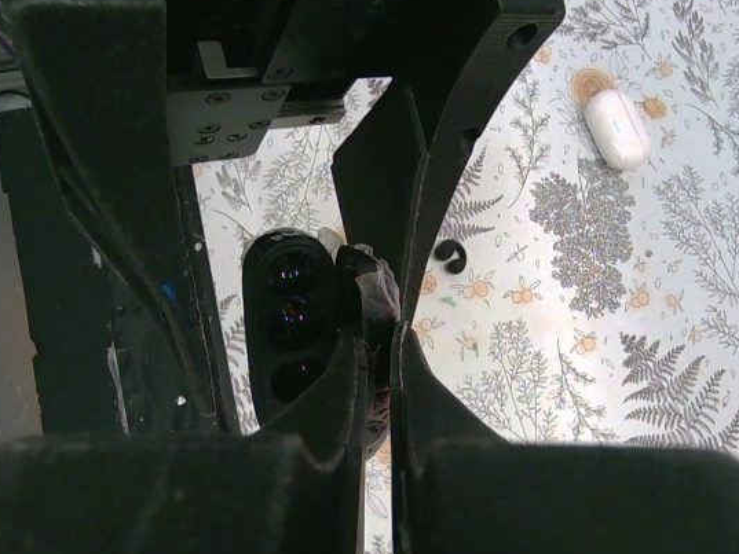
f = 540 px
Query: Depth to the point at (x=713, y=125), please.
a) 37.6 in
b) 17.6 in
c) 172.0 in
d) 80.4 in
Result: b)
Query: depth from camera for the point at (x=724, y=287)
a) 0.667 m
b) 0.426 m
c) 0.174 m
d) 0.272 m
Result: b)
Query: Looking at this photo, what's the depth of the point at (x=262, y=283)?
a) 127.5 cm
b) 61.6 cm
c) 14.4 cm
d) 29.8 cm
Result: c)
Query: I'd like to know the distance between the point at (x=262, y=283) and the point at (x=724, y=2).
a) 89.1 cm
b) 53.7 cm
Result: b)
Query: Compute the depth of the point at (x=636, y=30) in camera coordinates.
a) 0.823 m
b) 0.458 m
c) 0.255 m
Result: b)
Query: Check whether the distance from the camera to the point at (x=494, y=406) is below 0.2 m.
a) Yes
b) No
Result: b)
